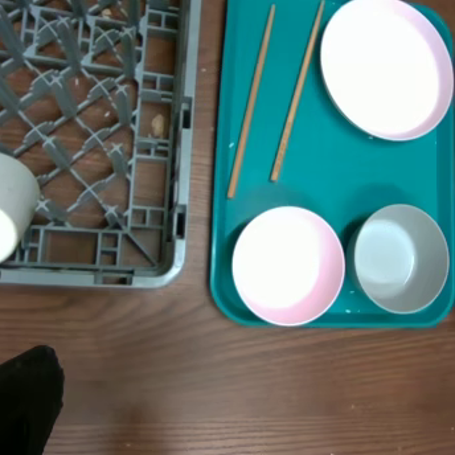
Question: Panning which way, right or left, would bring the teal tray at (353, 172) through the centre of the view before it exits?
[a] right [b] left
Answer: a

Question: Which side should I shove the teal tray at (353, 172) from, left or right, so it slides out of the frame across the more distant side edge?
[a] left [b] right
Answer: b

